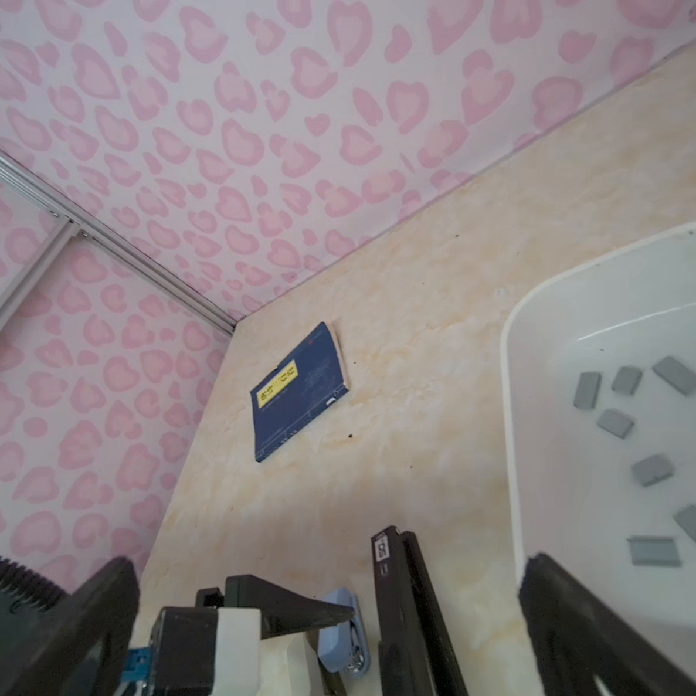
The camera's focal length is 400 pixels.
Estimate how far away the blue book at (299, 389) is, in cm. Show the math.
Actual size ≈ 18.3 cm
Edge pixels: (255, 433), (339, 352)
Apparent size = √((339 − 255)² + (433 − 352)²) = 117 px
Depth = focal length × actual size / apparent size = 400 × 18.3 / 117 = 62.6 cm
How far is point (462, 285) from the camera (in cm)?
46.8
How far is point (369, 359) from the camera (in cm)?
52.6
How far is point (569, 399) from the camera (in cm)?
31.2
